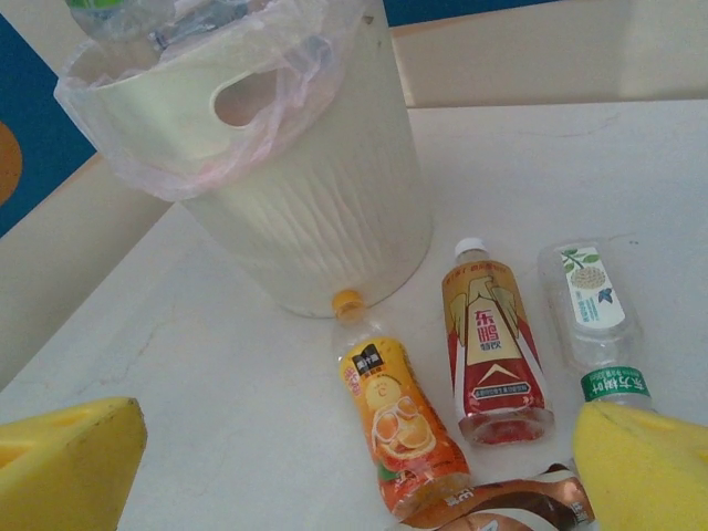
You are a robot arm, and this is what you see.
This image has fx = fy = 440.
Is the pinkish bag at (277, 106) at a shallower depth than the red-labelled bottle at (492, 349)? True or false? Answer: true
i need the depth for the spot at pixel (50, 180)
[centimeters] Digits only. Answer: 66.1
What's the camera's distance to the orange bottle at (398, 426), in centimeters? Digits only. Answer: 31.1
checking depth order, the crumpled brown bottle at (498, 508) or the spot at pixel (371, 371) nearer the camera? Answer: crumpled brown bottle at (498, 508)
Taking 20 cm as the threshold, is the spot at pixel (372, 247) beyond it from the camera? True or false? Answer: true
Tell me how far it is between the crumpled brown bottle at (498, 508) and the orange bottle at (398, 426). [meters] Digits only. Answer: 0.080
